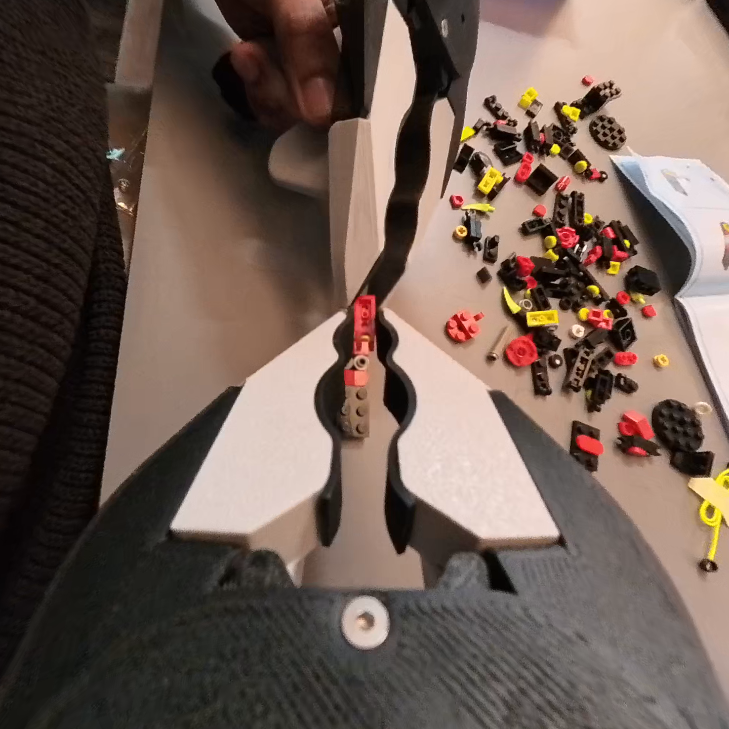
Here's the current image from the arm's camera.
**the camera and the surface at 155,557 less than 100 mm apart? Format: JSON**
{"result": true}

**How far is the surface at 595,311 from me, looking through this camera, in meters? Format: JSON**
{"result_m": 0.25}

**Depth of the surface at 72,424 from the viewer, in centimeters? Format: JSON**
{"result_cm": 17}

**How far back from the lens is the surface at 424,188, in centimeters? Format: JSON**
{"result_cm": 17}

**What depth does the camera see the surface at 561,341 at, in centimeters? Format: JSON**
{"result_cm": 23}

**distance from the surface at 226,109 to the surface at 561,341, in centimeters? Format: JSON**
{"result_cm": 24}

